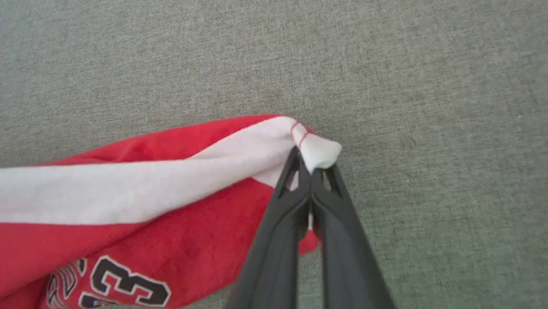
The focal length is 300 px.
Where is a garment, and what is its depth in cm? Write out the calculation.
Position in the image: (114, 225)
Edge pixels: (118, 142), (147, 305)
Apparent span = √((147 − 118)² + (305 − 142)²) = 166 px
Real span ≈ 6.7 cm
Distance from the camera = focal length × real span ÷ apparent span = 300 × 6.7 ÷ 166 = 12.1 cm
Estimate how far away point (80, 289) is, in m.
0.118
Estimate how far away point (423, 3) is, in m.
0.149
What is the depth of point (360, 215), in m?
0.123
